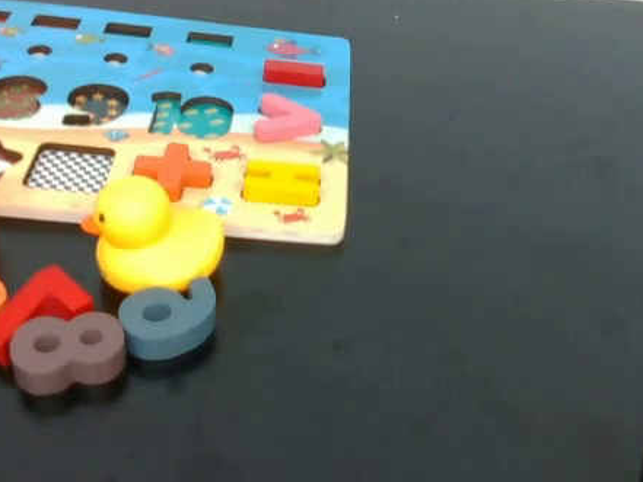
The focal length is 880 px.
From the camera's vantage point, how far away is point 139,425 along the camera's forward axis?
0.845 ft

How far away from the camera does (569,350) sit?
291 millimetres

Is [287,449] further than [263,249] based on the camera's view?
No

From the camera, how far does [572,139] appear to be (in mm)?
383

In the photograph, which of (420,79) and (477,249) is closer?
(477,249)

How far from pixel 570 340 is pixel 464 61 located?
17.8 cm

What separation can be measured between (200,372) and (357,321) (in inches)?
2.18

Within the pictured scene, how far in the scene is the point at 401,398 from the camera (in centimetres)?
27.1

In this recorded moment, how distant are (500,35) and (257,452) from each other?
27.6cm

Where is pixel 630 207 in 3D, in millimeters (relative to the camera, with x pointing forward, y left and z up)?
(351, -124, 13)

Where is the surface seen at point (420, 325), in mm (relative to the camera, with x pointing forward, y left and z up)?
(295, -33, -29)

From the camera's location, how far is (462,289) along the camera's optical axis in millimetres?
309

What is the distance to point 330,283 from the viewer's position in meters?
0.306

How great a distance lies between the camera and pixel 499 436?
263 mm

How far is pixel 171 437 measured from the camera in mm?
255

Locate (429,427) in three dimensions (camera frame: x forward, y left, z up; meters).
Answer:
(0.264, -0.033, -0.056)

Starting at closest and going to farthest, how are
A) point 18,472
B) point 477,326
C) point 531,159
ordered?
point 18,472 < point 477,326 < point 531,159

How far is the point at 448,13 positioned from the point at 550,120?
9.9 centimetres

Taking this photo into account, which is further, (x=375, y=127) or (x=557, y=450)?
(x=375, y=127)

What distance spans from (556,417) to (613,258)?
0.273ft

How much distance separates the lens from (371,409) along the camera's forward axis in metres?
0.268

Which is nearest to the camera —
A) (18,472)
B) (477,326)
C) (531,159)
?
(18,472)
